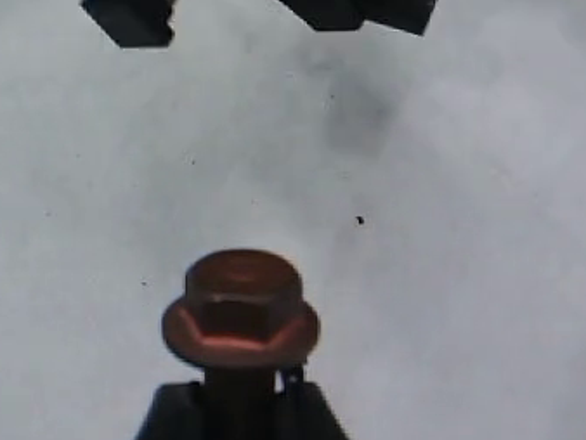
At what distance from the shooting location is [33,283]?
351mm

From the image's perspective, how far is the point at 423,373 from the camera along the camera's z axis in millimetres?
349

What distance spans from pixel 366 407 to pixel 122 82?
174 mm

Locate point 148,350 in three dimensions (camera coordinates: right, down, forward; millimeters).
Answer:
(-59, 53, 347)

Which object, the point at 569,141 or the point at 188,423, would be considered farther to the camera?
the point at 569,141

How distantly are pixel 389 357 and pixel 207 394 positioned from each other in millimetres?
252

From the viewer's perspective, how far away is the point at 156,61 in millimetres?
377

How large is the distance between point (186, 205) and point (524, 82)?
0.516ft

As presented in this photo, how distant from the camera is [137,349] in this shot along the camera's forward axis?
1.137 ft

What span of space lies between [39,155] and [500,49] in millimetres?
209

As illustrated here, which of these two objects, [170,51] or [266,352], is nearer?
[266,352]

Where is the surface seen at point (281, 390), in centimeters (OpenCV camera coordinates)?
(-0.2, 2.2, 11.2)

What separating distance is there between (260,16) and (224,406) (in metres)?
0.30

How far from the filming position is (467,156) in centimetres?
37.1

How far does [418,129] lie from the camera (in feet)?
1.23

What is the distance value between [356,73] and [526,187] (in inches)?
3.45

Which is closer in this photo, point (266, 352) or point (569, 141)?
point (266, 352)

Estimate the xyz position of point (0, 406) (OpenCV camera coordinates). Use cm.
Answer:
(-11.8, 7.5, 34.0)

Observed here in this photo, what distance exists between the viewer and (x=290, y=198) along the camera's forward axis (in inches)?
14.30

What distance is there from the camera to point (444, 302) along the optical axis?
0.36m

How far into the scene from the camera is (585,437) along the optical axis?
34.5 cm
